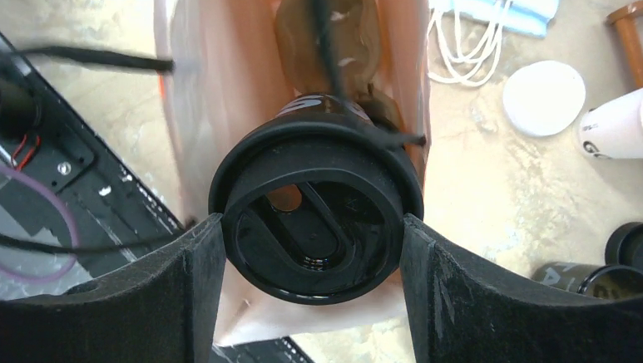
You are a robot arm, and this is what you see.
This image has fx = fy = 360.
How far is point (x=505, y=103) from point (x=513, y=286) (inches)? around 17.4 in
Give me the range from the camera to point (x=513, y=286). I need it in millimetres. around 76 mm
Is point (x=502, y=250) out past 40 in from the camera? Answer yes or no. no
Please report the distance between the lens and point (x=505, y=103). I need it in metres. around 0.456 m
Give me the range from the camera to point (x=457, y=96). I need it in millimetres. around 458 mm
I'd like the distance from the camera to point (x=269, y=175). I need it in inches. around 4.9 in
